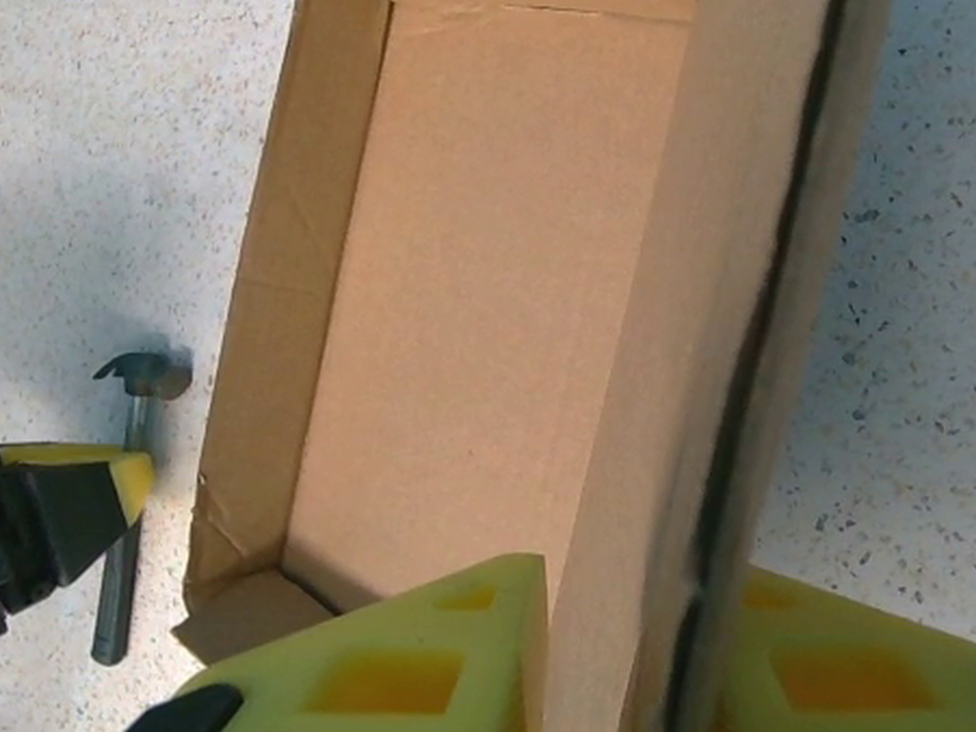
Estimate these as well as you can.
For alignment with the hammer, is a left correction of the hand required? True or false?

True

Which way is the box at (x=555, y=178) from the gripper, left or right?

To reach the box, the hand has to go left.

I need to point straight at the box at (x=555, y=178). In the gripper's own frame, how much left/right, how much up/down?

The sideways and vertical offset from the gripper's axis to the box at (x=555, y=178) is 1.9 cm to the left and 3.4 cm down.

